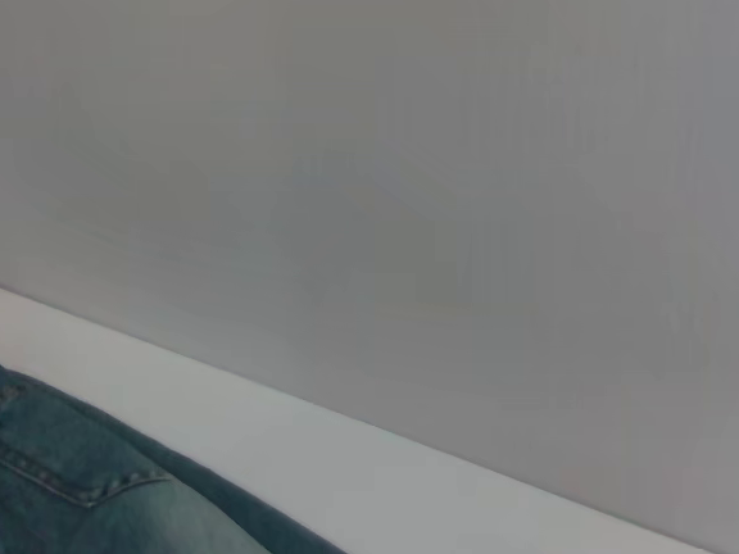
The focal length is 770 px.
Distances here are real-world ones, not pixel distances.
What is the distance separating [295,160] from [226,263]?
9.0cm

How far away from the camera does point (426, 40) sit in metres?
0.32

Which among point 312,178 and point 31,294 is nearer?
point 312,178

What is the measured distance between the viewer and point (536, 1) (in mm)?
291

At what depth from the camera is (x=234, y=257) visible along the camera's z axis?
1.438ft

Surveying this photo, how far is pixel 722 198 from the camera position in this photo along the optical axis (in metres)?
0.28

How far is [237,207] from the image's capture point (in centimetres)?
42.0

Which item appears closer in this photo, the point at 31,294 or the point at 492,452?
the point at 492,452

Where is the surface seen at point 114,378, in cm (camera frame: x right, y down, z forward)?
(-15.6, 6.3, 48.2)

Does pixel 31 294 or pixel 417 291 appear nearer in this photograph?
pixel 417 291

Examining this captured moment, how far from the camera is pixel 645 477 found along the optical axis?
0.35 m

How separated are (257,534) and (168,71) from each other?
23.4 centimetres

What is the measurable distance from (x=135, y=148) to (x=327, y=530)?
23.5 cm

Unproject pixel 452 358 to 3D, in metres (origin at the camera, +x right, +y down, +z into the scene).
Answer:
(0.041, 0.041, 0.386)

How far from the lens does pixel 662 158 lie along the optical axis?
0.948ft

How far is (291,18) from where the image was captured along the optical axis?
1.150 feet

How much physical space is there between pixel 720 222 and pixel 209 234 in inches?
10.57

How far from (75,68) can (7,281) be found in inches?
8.26

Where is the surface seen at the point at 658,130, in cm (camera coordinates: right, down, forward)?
(10.6, -5.4, 28.5)

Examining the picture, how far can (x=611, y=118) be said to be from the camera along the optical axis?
0.29m

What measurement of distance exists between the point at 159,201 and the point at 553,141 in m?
0.24
